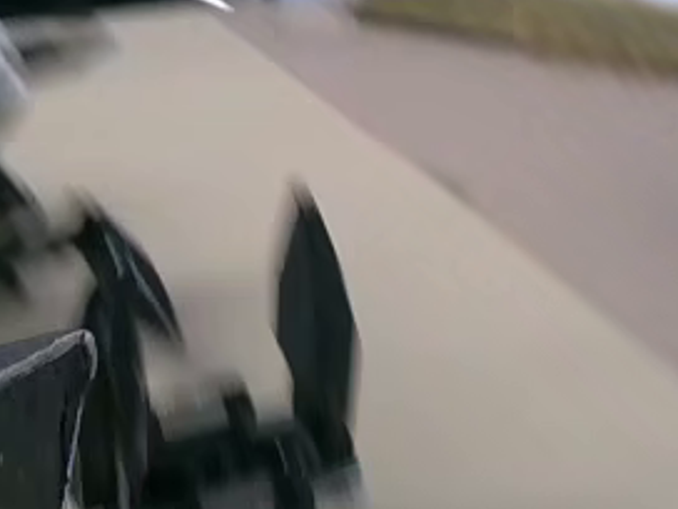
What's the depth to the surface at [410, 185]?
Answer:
approximately 54.3 cm
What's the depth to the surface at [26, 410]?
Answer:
approximately 8.4 cm
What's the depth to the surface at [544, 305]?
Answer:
approximately 44.7 cm
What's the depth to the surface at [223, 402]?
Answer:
approximately 26.8 cm
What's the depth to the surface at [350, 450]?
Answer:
approximately 25.8 cm
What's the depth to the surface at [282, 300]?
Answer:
approximately 25.5 cm
